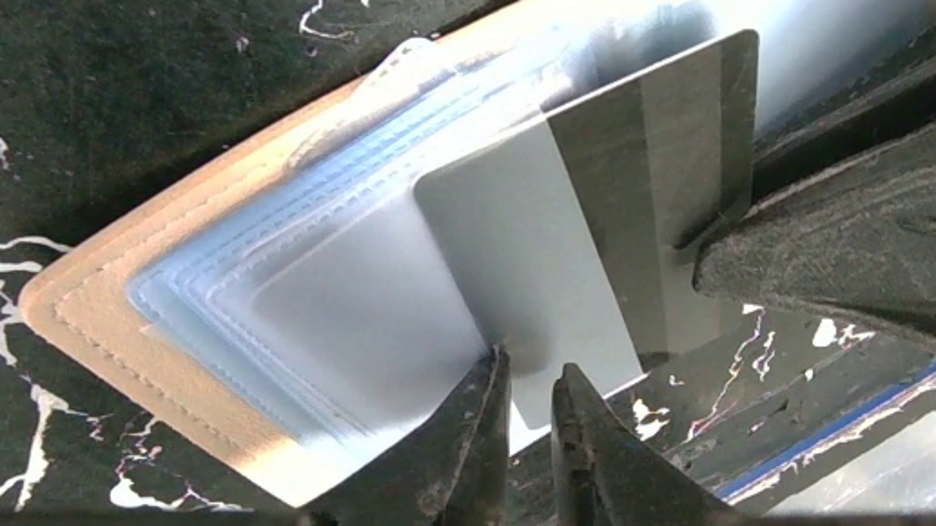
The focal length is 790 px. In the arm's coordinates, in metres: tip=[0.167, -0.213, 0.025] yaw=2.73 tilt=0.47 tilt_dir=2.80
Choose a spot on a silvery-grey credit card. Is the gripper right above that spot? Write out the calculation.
Silvery-grey credit card: at (563, 229)
Spot straight below the gripper: (519, 355)
Offset right in the picture ≈ 0.009 m
Offset up in the picture ≈ 0.030 m
Picture right, in the arm's axes = (cos(yaw), sin(yaw)) = (cos(2.73), sin(2.73)) = (-0.916, 0.400)
Picture up, in the arm's axes = (-sin(yaw), cos(yaw)) = (-0.400, -0.916)
Move = offset right × picture right + offset up × picture up = 0.009 × (-0.916, 0.400) + 0.030 × (-0.400, -0.916) = (-0.020, -0.024) m
Target = tip + move = (0.167, -0.213) + (-0.020, -0.024) = (0.147, -0.237) m
Distance to move = √((-0.020)² + (-0.024)²) = 0.031 m
Lined up (within 0.02 m)? 0.031 ≥ 0.02, so no
